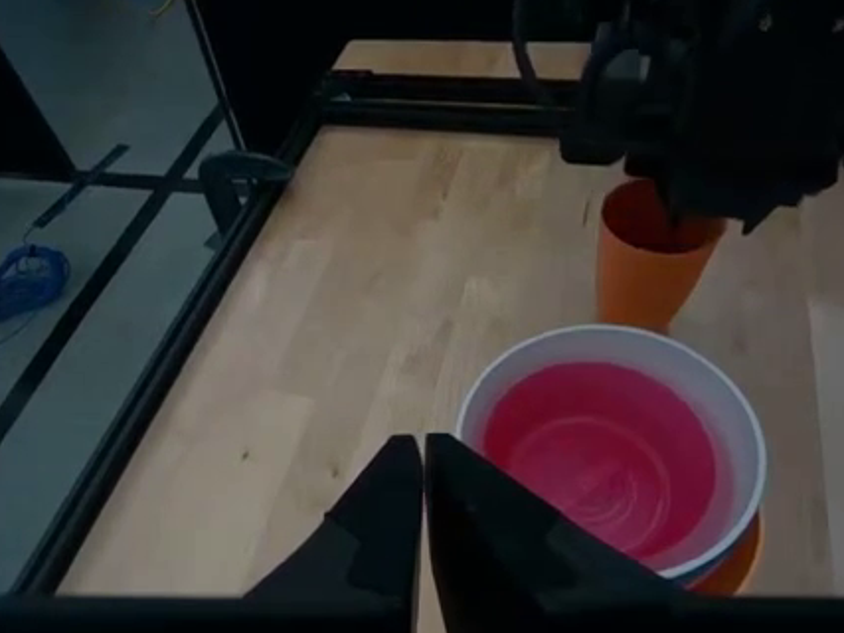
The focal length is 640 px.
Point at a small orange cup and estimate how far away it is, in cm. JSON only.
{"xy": [655, 254], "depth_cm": 40.8}
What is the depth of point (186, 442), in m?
0.510
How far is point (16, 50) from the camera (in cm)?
300.4
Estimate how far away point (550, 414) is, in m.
0.410
